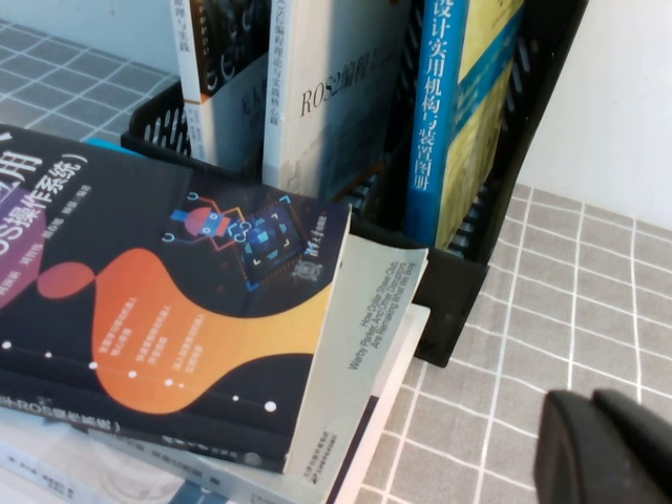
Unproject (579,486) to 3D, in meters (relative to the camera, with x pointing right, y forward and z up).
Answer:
(0.032, 0.085, -0.029)

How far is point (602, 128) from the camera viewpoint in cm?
54.6

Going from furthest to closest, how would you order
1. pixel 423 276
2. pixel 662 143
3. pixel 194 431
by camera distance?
pixel 662 143 > pixel 423 276 > pixel 194 431

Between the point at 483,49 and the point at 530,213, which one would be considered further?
the point at 530,213

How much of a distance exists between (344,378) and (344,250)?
9.0cm

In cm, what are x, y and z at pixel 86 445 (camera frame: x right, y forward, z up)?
(-10.8, 28.1, -7.9)

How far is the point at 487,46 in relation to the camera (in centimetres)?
41.9

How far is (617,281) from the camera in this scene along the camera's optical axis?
1.699 ft

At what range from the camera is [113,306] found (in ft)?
0.968

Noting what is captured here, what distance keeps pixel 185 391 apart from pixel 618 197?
0.458 m

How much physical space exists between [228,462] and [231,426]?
16 millimetres

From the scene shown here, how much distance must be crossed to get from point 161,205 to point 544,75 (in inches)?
13.25

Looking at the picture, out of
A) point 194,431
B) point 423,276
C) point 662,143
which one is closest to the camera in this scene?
point 194,431

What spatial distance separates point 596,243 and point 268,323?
360 mm

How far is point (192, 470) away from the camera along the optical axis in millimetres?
273

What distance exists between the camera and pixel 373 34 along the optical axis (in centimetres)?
47.4

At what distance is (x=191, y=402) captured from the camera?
265 millimetres

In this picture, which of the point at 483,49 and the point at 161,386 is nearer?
the point at 161,386

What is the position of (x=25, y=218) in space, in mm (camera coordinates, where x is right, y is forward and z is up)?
(-156, 326, 24)

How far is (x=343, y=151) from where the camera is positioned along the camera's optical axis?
0.506 m

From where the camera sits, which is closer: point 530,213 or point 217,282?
point 217,282

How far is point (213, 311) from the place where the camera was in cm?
30.3

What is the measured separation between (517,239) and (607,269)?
0.075 meters
